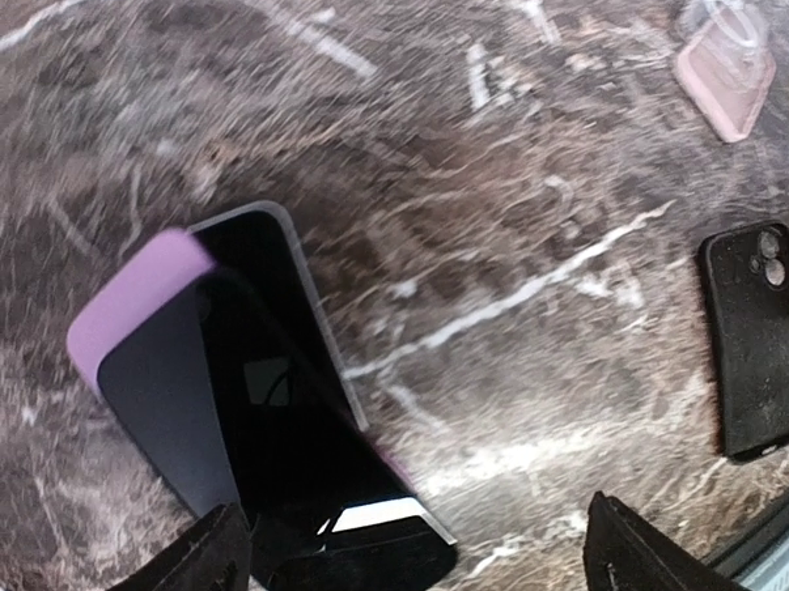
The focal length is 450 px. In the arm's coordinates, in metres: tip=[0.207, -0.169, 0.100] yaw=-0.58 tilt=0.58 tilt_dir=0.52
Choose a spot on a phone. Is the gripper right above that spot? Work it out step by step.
Phone: pixel (249, 409)
Where the gripper would land: (369, 463)
Offset right in the picture ≈ -0.041 m
Offset up in the picture ≈ 0.019 m
Picture right, in the arm's axes = (cos(yaw), sin(yaw)) = (cos(-0.58), sin(-0.58)) = (0.836, -0.548)
Picture up, in the arm's axes = (-sin(yaw), cos(yaw)) = (0.548, 0.836)
Move = offset right * picture right + offset up * picture up = -0.041 * (0.836, -0.548) + 0.019 * (0.548, 0.836) = (-0.024, 0.038) m
Target = tip + move = (0.207, -0.169) + (-0.024, 0.038) = (0.183, -0.131) m
Distance to move = sqrt((-0.024)^2 + 0.038^2) = 0.045 m
Lined up (within 0.02 m)? 0.045 >= 0.02, so no
